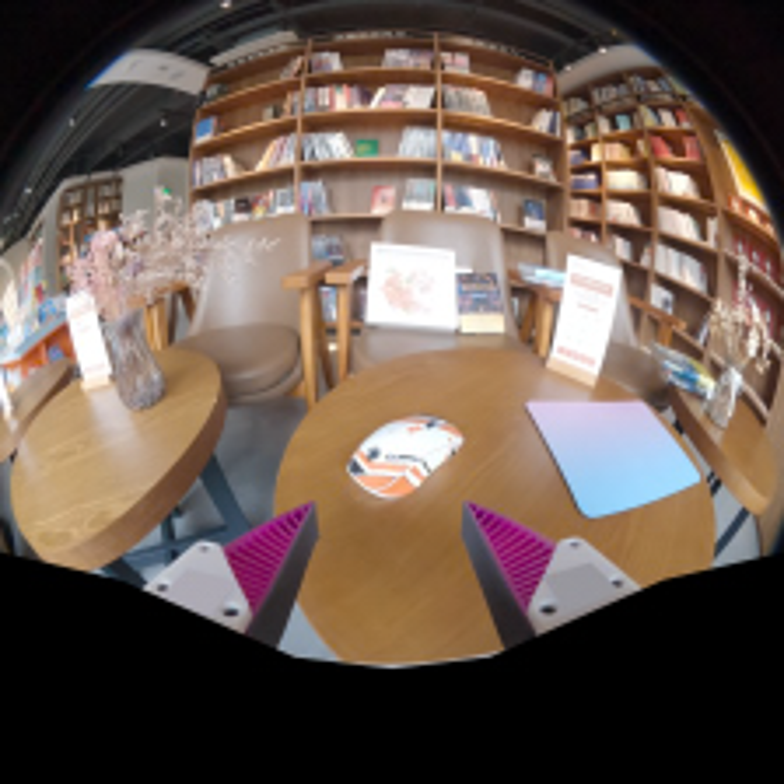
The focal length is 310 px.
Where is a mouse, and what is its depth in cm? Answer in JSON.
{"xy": [407, 456], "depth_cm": 27.3}
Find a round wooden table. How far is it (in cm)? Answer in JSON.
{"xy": [334, 526], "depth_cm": 23.9}
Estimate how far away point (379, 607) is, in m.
0.18
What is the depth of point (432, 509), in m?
0.26
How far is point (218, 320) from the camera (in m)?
0.98
